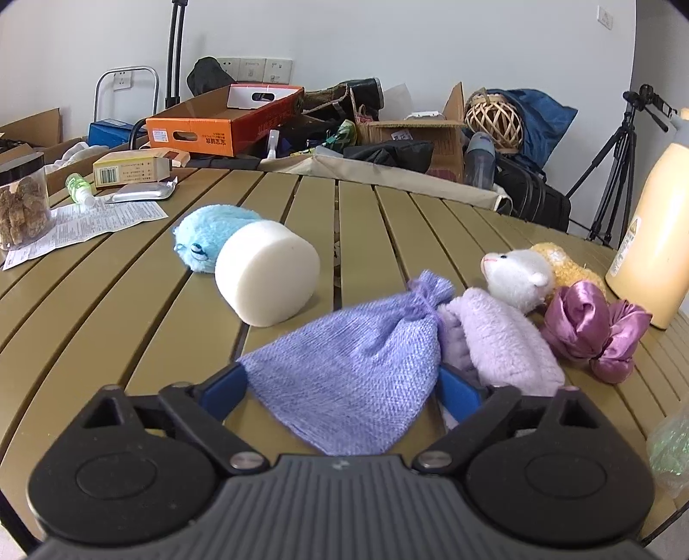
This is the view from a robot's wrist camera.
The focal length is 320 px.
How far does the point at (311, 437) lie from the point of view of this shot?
About 13.2 centimeters
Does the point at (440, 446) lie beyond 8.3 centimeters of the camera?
No
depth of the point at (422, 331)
About 16.1 centimeters
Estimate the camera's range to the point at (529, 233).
About 47.7 centimeters
